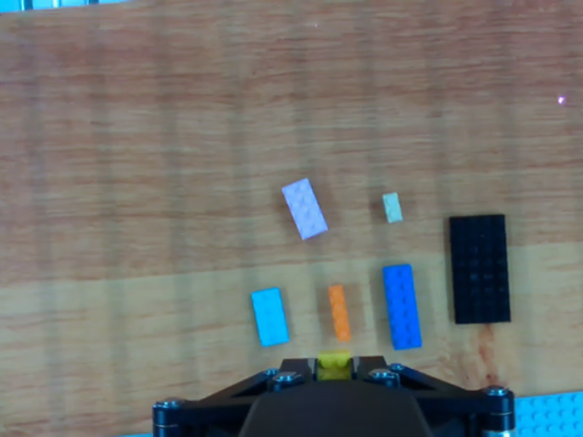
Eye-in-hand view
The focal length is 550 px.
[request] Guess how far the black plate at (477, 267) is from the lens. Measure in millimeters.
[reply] It's 322 mm away.
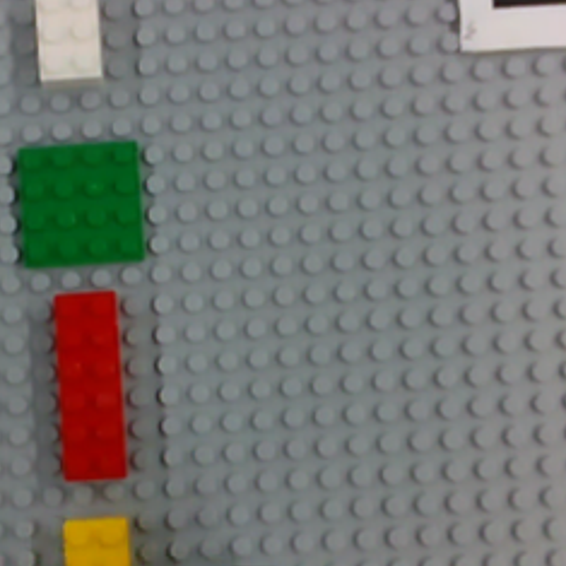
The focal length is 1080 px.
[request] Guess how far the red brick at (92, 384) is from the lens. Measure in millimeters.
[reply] It's 274 mm away.
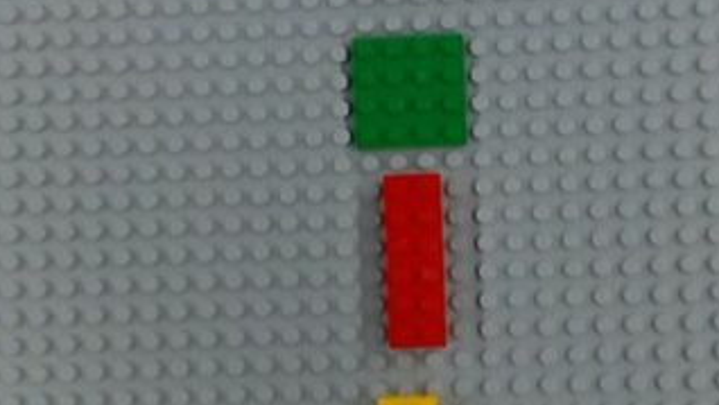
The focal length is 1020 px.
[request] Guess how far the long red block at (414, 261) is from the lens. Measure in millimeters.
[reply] It's 277 mm away.
